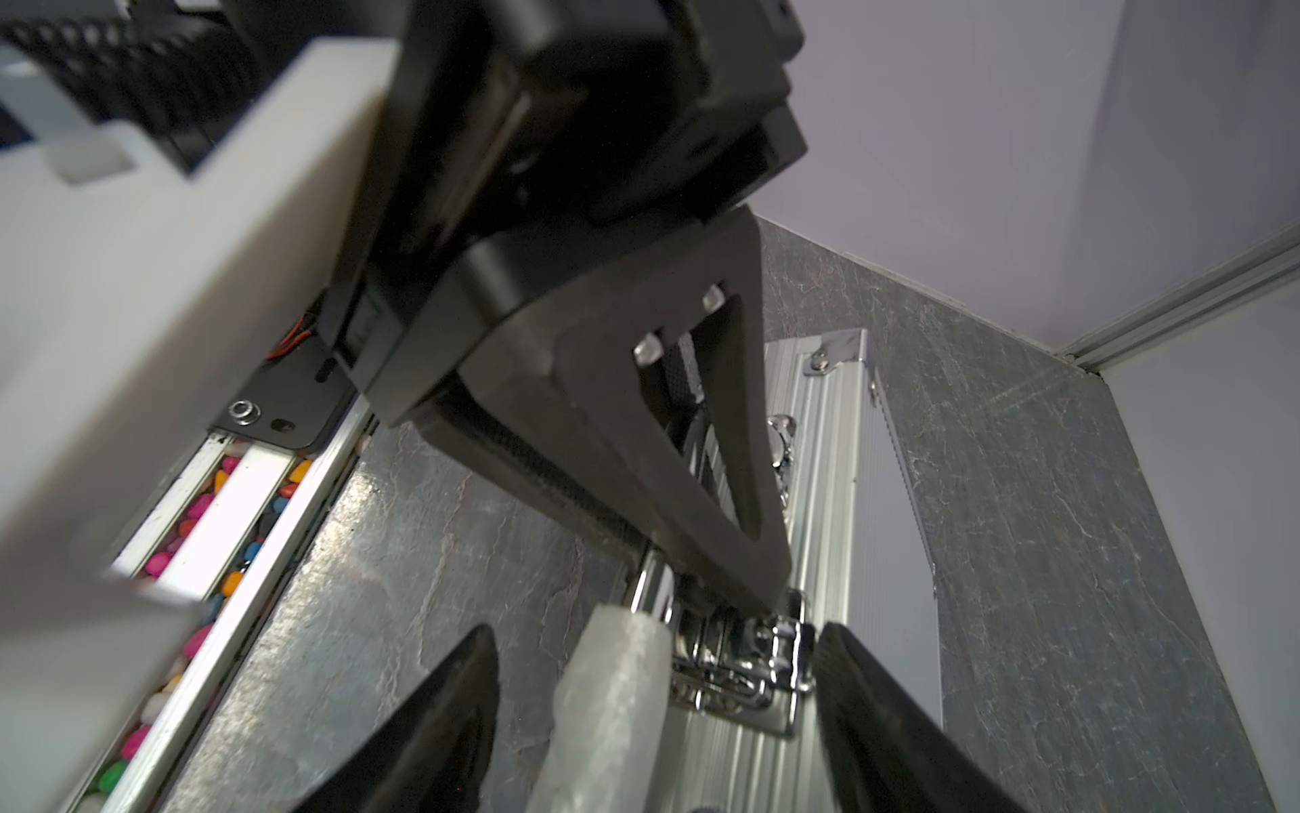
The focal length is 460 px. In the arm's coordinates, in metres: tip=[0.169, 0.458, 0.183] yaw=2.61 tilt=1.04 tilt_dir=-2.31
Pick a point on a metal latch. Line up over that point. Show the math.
Metal latch: pixel (746, 654)
Spot straight below the gripper: (654, 655)
Gap right in the picture ≈ 0.021 m
Gap up in the picture ≈ 0.001 m
Picture right, in the arm's axes = (cos(yaw), sin(yaw)) = (cos(2.61), sin(2.61)) = (-0.862, 0.507)
Picture up, in the arm's axes = (-sin(yaw), cos(yaw)) = (-0.507, -0.862)
Move = gap right · picture right + gap up · picture up = 0.021 · (-0.862, 0.507) + 0.001 · (-0.507, -0.862) = (-0.019, 0.010) m
Goal = tip + move = (0.169, 0.458) + (-0.019, 0.010) = (0.150, 0.468) m
Length of the move = √((-0.019)² + 0.010²) = 0.021 m
Already lined up (within 0.02 m)? 0.021 ≥ 0.02, so no
